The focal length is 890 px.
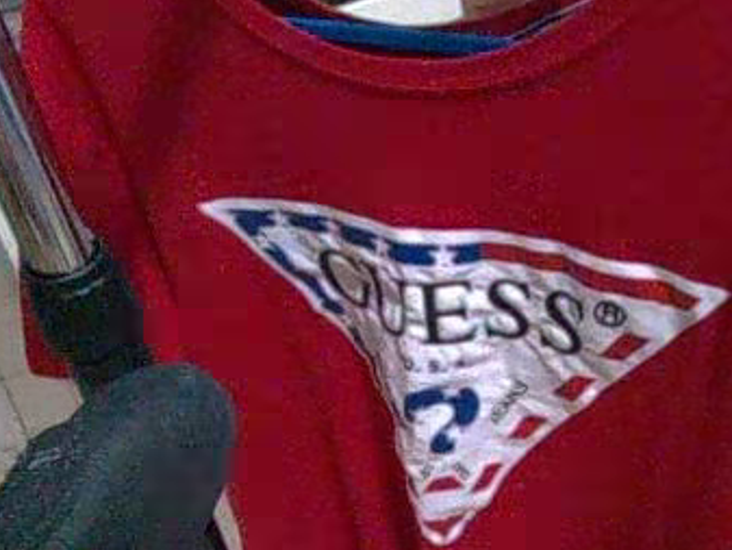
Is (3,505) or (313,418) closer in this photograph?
(3,505)

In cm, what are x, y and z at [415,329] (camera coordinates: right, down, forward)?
(2.4, 2.6, 41.0)

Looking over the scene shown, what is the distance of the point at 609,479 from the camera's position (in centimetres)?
44.3

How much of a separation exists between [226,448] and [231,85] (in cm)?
29.4

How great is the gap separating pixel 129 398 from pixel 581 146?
0.860 ft

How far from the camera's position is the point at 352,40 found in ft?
1.125

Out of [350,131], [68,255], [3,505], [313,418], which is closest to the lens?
[3,505]

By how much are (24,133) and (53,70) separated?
0.174 meters

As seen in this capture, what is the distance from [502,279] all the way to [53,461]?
0.316 m

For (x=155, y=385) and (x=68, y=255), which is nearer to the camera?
(x=155, y=385)

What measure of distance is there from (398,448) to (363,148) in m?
0.190

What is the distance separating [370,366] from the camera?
474 millimetres

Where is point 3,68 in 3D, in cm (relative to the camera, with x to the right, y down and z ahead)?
(-8.9, -5.1, 22.9)

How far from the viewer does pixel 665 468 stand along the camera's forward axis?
41.2cm

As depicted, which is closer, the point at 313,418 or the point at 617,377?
the point at 617,377

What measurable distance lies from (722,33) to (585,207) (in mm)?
83

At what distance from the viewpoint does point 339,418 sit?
51.6cm

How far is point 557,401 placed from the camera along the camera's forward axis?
0.424m

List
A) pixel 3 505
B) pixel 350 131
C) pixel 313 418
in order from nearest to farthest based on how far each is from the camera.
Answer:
pixel 3 505 → pixel 350 131 → pixel 313 418

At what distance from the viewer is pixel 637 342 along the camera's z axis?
373 millimetres

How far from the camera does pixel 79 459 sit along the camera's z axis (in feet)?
0.251

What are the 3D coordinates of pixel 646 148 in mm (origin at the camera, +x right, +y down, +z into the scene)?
(100, -45, 312)

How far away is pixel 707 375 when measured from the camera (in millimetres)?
363
